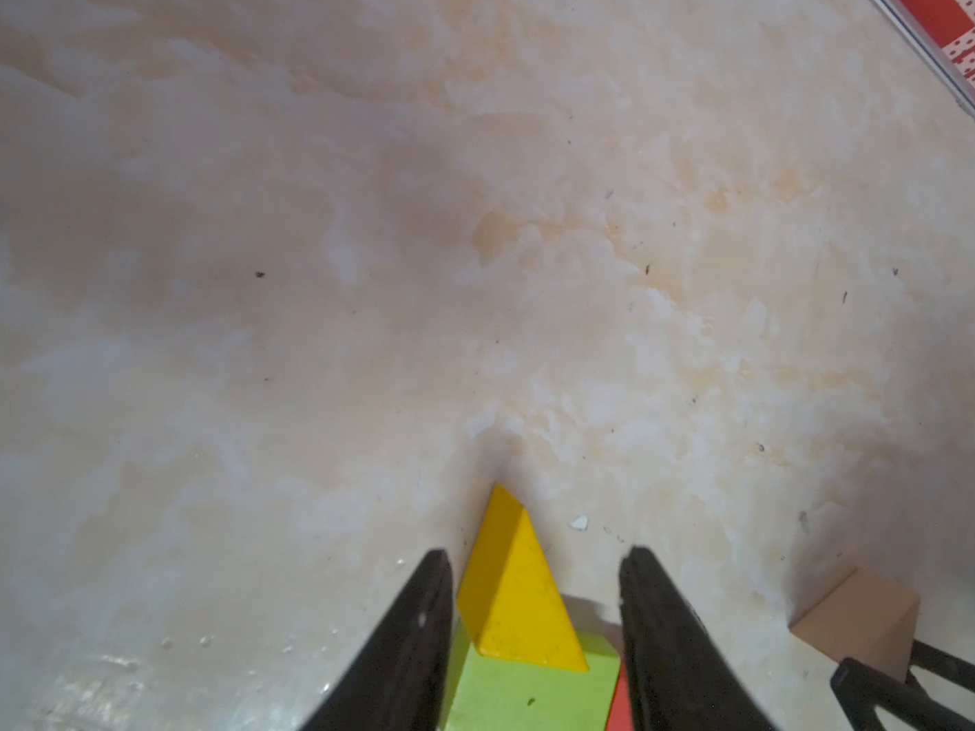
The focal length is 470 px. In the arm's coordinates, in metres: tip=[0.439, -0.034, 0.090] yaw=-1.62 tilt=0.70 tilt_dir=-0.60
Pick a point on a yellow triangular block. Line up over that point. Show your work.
Yellow triangular block: at (514, 599)
Where the gripper would land: (447, 491)
Error right in the image ≈ 0.014 m
Error up in the image ≈ -0.025 m
Image right, in the arm's axes = (cos(yaw), sin(yaw)) = (cos(-1.62), sin(-1.62)) = (-0.049, -0.999)
Image up, in the arm's axes = (-sin(yaw), cos(yaw)) = (0.999, -0.049)
Move = error right × image right + error up × image up = 0.014 × (-0.049, -0.999) + (-0.025) × (0.999, -0.049) = (-0.026, -0.013) m
Target = tip + move = (0.439, -0.034) + (-0.026, -0.013) = (0.413, -0.047) m
Length of the move = √((-0.026)² + (-0.013)²) = 0.029 m
Lined up already (within 0.02 m)? 0.029 ≥ 0.02, so no
